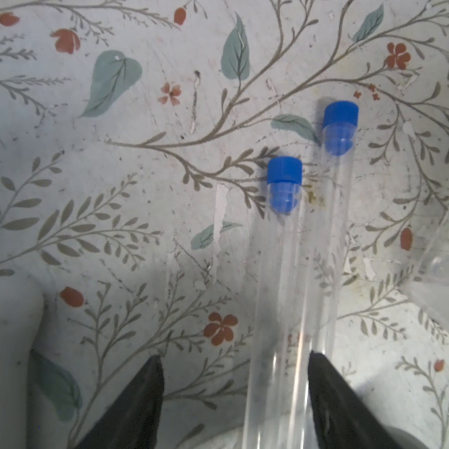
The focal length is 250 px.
[request] In the camera image, which side of the blue lid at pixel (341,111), left or right, is the one farther from the gripper?
[reply] right
[request] Which side of the gripper, from the camera's view, would a correct description put the blue lid on, right or left?
[reply] right
